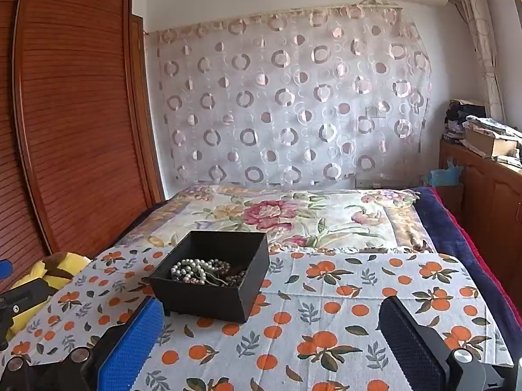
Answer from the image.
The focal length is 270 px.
Width across the black box near (245, 250), please. Use centimetres. Answer in JSON.
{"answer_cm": 14.5}

Report the depth value at the black box near (245, 250). Use centimetres. Answer in JSON.
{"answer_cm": 40.0}

